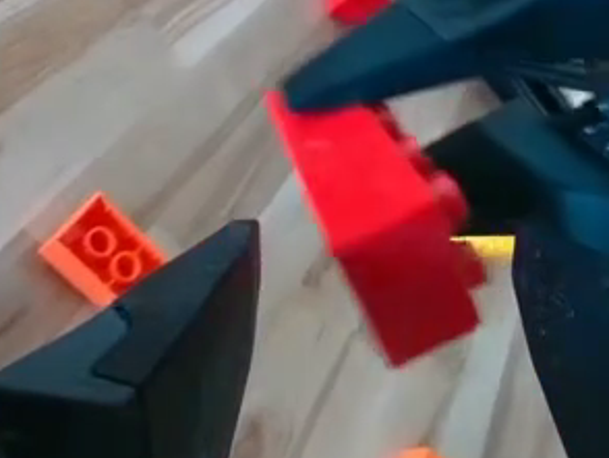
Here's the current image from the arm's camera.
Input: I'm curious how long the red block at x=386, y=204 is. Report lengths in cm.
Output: Approx. 4.9 centimeters.
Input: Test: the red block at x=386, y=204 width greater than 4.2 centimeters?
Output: No.
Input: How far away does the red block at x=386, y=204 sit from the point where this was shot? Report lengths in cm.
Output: Approx. 11.3 centimeters.
